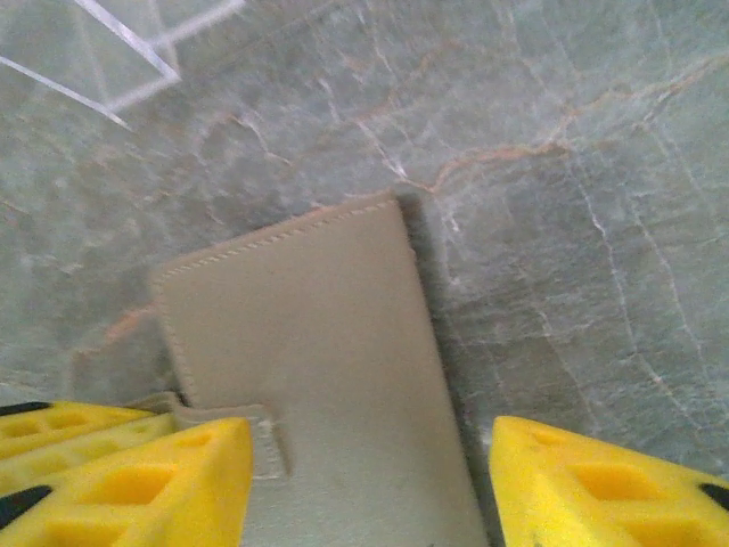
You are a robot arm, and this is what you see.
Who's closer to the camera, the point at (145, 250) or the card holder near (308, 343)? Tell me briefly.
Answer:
The nearer one is the card holder near (308, 343).
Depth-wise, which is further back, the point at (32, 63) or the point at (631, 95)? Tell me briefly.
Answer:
That would be the point at (32, 63).
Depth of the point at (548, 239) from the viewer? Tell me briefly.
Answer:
It's roughly 10.0 cm from the lens.
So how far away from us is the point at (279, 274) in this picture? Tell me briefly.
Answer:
About 11.2 cm from the camera.
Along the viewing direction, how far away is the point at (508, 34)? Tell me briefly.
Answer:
9.8 cm from the camera.
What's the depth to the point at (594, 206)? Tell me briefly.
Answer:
Its depth is about 9.6 cm.
